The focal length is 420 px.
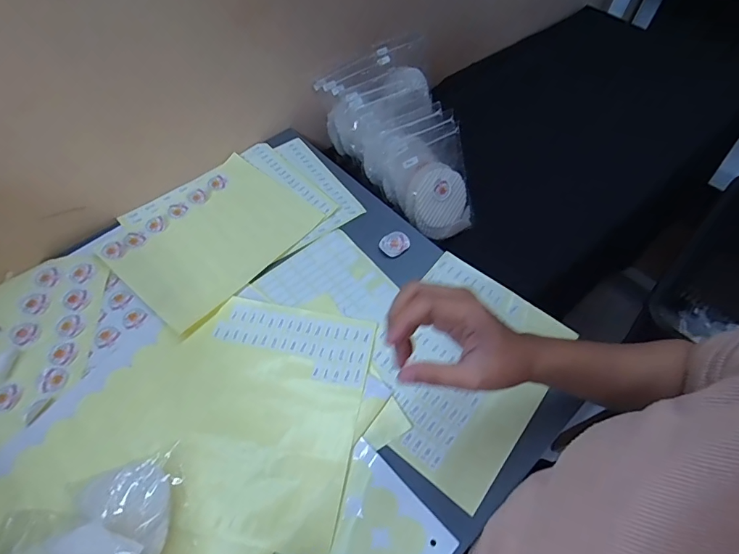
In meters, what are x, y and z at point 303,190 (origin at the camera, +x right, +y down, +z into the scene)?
(-0.084, -0.110, 0.533)

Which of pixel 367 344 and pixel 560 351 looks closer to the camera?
pixel 560 351

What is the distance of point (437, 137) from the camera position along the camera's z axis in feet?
1.774

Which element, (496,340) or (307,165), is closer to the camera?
(496,340)

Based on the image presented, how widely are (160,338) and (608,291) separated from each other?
160.4 cm

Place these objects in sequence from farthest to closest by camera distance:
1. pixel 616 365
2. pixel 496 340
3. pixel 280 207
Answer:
pixel 280 207 > pixel 616 365 > pixel 496 340

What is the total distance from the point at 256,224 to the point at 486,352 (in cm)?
33.6

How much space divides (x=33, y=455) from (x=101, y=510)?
101 millimetres

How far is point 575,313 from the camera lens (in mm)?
1669

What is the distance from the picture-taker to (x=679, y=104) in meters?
1.013

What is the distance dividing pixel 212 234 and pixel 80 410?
0.223 meters

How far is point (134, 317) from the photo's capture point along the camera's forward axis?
0.439 m

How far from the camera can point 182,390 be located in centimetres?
39.1

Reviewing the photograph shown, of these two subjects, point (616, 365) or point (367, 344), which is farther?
point (367, 344)

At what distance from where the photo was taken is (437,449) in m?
0.373

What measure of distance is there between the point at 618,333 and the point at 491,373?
1.625 m

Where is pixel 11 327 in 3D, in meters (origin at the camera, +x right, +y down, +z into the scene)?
(-0.361, 0.051, 0.425)

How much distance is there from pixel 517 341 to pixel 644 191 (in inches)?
52.07

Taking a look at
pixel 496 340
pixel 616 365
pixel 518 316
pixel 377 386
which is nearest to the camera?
pixel 496 340

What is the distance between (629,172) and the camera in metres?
1.335

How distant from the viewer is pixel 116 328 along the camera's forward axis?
1.420 ft

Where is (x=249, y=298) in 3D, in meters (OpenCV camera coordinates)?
(-0.127, 0.023, 0.448)

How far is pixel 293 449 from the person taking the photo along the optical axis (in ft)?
1.197
